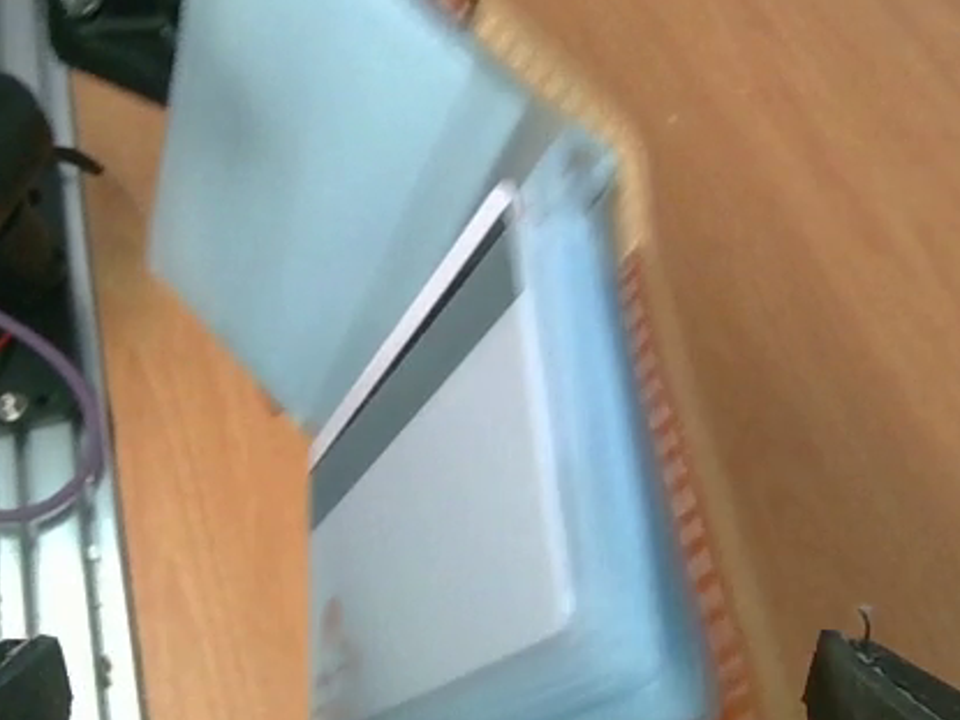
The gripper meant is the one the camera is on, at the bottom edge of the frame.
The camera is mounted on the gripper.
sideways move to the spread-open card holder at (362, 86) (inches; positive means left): +0.4
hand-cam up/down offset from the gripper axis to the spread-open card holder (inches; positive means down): -2.0
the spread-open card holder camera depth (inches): 5.0
